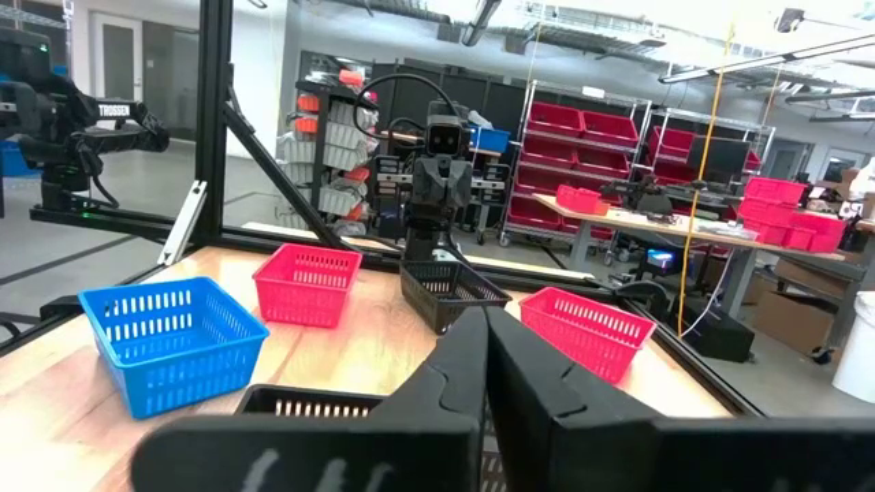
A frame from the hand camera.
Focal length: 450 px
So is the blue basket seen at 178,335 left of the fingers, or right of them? left
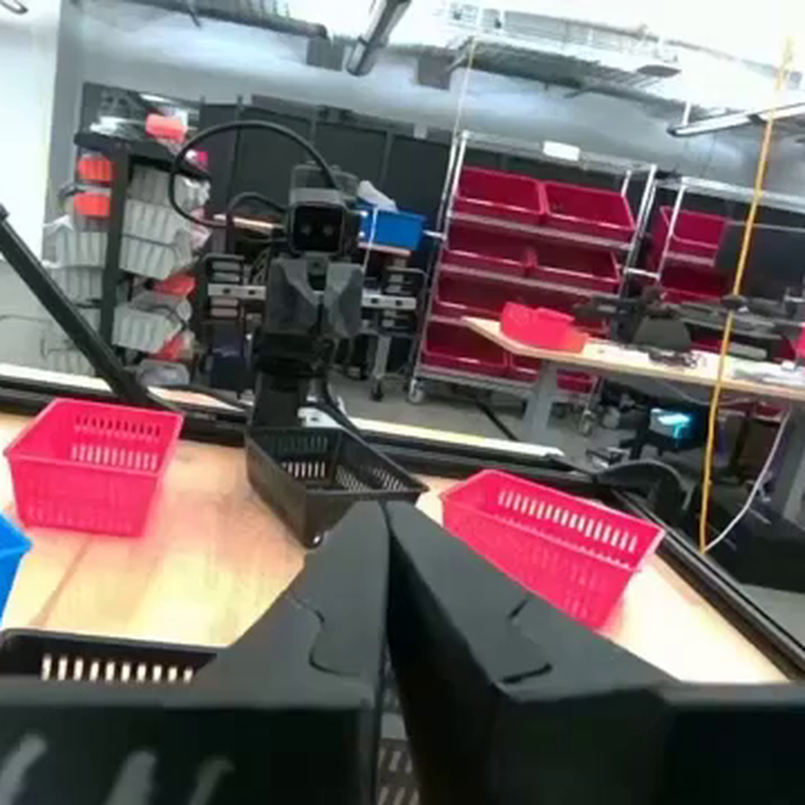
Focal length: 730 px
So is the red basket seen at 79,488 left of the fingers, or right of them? left
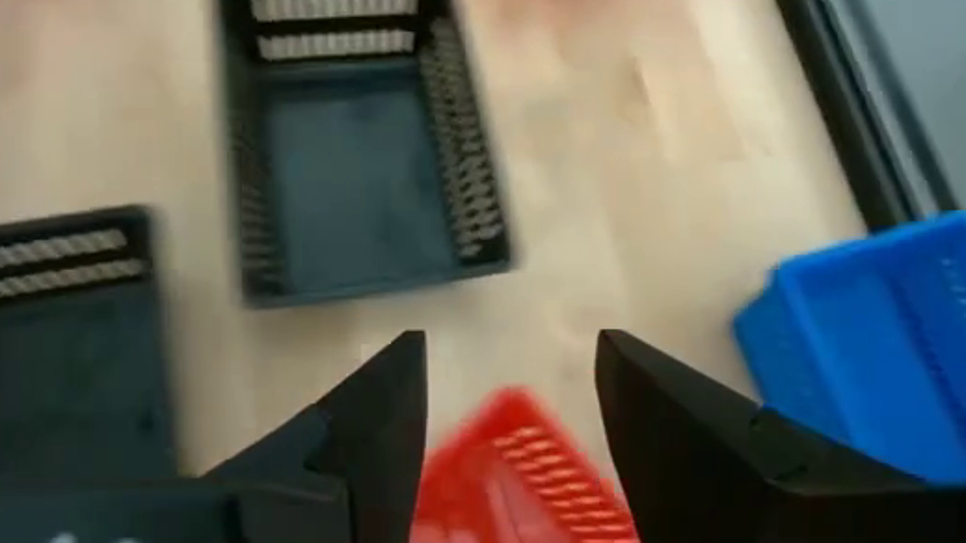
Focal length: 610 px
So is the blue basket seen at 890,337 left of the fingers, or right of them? right
